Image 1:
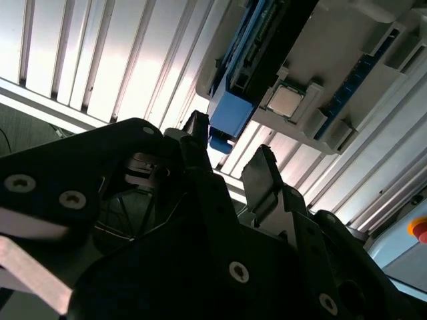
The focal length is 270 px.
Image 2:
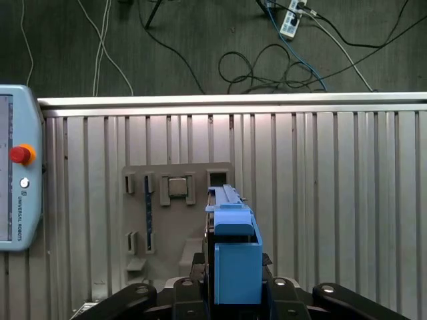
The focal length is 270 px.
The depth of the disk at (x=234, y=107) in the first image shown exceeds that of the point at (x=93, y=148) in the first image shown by 8.7cm.
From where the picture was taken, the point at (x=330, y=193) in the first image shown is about 40.3cm away.
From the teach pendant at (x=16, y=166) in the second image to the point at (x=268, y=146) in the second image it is 45.9cm.
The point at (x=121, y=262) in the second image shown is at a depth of 50.6cm.
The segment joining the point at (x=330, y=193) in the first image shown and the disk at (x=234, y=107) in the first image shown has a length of 29.6cm.
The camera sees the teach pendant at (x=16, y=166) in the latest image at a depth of 46.6cm.
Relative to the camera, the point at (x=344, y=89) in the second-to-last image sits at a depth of 30.2cm.
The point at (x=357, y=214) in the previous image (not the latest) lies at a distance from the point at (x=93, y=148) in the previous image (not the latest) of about 44.7cm.
